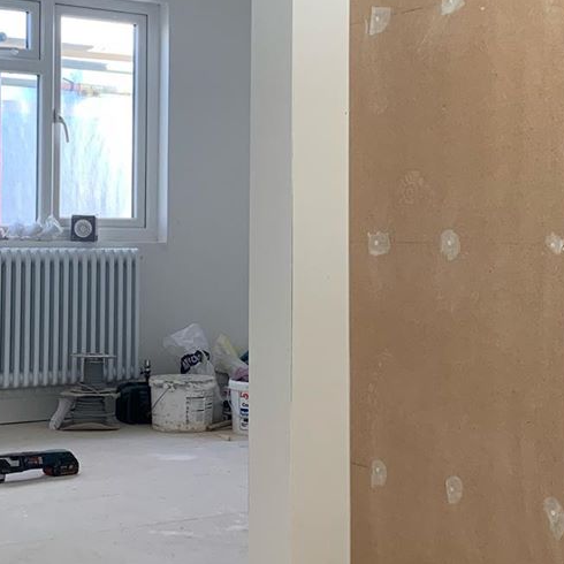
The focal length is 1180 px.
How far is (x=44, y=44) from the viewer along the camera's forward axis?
571 centimetres

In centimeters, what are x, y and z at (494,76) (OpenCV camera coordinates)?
(33, -32, 185)

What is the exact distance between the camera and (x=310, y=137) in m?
2.10

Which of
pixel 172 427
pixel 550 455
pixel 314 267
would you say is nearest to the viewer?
pixel 550 455

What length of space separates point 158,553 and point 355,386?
137cm

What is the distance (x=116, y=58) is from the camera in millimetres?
6018

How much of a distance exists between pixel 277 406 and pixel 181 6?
14.1 ft

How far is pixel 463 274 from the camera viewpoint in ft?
6.28

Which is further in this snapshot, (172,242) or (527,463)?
(172,242)

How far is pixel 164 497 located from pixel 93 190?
2311 millimetres

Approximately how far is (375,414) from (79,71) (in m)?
4.18

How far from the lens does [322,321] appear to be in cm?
213

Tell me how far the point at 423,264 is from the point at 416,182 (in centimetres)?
14

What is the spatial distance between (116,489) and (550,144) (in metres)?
2.76

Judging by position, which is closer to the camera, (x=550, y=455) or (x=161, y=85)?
(x=550, y=455)

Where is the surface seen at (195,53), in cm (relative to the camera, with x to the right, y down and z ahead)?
(-45, -120, 611)

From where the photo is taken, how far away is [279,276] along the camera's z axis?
83.7 inches

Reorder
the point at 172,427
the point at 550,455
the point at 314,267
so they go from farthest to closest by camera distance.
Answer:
the point at 172,427, the point at 314,267, the point at 550,455

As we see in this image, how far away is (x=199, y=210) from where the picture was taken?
616 cm

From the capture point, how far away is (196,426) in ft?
18.1

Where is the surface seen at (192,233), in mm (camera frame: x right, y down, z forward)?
(-465, -255, 6145)

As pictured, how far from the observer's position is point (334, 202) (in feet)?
6.99

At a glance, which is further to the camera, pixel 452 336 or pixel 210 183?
pixel 210 183
